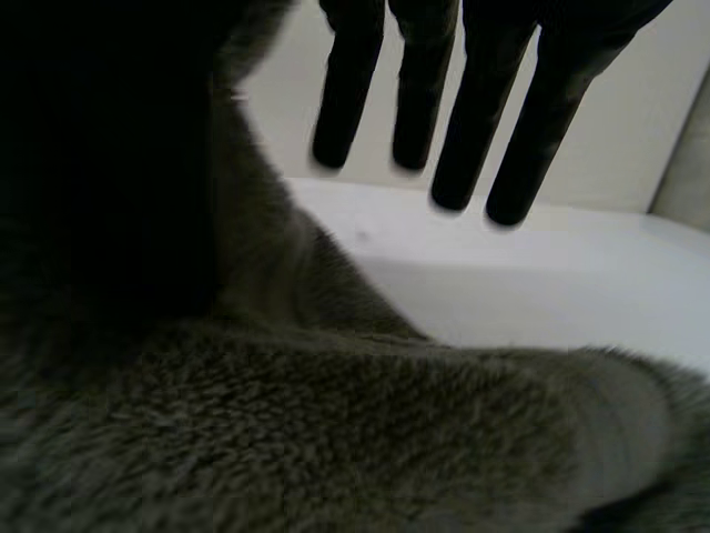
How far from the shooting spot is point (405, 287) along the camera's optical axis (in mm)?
307

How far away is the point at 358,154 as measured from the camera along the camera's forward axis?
2.080 ft

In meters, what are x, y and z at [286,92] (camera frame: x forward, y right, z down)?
(0.605, -0.089, -0.236)

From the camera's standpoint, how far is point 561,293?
0.339m

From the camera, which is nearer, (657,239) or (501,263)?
(501,263)

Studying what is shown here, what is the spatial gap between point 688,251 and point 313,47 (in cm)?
53.9

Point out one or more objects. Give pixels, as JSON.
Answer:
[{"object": "cloth", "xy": [334, 434]}]

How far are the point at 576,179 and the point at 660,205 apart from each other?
0.176 m

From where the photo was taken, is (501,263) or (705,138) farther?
(705,138)

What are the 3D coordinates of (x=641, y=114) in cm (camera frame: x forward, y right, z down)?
(66.7, 44.8, -22.8)

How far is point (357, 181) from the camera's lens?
2.124 ft

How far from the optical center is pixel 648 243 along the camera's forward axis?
53.0 centimetres

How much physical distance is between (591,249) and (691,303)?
11.9cm

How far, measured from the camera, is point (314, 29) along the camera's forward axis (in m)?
0.574

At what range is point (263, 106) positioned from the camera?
1.995ft

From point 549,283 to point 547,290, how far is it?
16mm

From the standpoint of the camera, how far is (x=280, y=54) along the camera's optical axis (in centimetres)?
58.3

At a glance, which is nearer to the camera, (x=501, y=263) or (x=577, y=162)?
(x=501, y=263)
